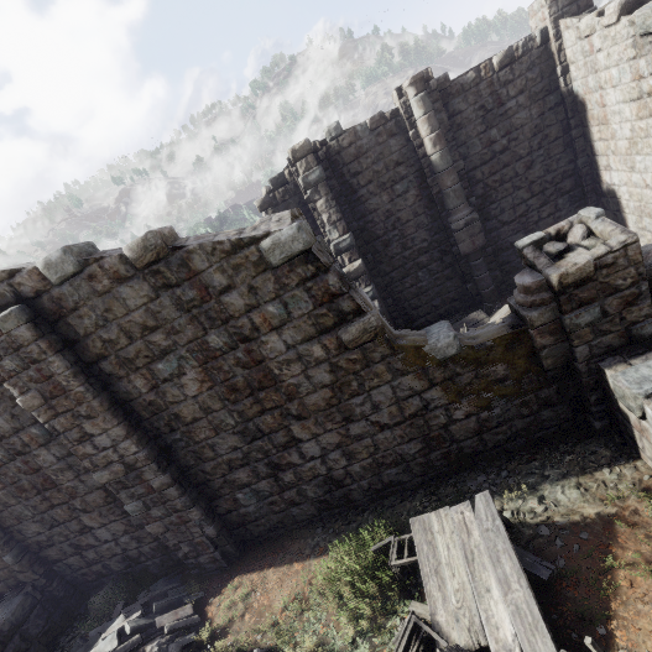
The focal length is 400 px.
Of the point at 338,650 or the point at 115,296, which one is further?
the point at 115,296

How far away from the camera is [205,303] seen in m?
7.05

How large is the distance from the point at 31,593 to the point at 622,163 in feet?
65.3

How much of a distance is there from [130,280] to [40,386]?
8.77ft

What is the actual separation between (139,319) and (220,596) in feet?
19.6

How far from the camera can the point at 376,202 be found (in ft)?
49.6

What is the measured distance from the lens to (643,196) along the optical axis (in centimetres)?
1134

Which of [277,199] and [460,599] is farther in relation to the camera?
[277,199]

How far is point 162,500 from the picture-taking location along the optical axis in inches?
328

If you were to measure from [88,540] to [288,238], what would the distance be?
29.1 feet

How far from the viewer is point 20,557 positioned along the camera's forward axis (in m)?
9.70

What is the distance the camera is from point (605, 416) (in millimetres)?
6813

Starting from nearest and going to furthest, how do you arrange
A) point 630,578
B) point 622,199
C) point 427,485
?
point 630,578, point 427,485, point 622,199

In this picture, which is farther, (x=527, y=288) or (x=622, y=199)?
(x=622, y=199)

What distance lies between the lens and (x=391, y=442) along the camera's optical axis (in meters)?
7.82

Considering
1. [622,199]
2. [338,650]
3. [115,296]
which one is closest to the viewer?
[338,650]

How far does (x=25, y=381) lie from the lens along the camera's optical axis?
7.46 m

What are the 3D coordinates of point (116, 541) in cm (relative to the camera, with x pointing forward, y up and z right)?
(955, -518, -498)

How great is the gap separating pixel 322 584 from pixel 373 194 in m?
12.7

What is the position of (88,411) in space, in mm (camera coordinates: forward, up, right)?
(7599, -1610, -4379)

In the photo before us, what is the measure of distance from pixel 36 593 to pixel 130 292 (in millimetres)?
8506

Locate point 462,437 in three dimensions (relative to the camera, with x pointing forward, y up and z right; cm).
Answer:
(764, -225, 275)

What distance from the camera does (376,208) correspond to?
15.2m
